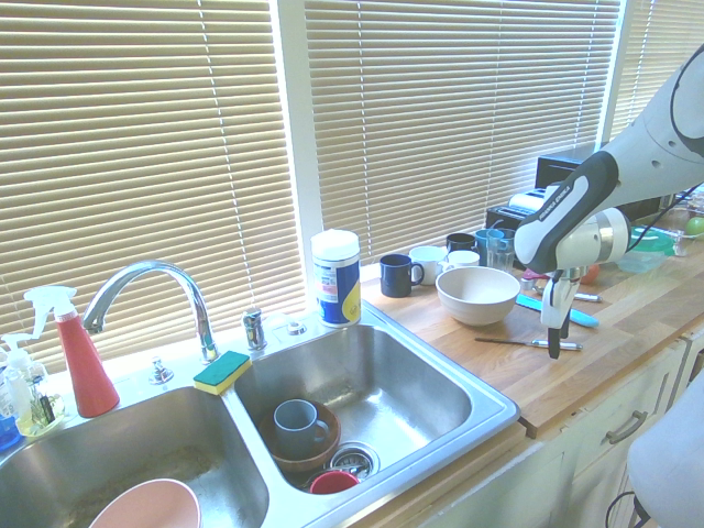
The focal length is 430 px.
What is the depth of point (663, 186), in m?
0.51
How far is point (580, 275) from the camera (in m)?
0.80
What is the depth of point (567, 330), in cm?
91.7
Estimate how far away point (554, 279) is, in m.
0.77
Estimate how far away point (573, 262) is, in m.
0.69
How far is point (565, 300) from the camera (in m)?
0.80
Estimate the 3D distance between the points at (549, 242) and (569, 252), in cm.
5.1
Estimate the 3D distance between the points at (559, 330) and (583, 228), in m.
0.24
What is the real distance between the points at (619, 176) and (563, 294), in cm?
29.7
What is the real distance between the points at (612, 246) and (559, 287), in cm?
12.8
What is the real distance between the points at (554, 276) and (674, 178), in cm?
31.3
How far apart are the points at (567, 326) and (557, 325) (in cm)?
16.1
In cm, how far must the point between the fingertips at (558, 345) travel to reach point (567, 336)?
4.1
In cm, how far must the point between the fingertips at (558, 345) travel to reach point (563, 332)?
4.1
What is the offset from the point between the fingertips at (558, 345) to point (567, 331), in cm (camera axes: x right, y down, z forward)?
2.8, -2.7, 2.0
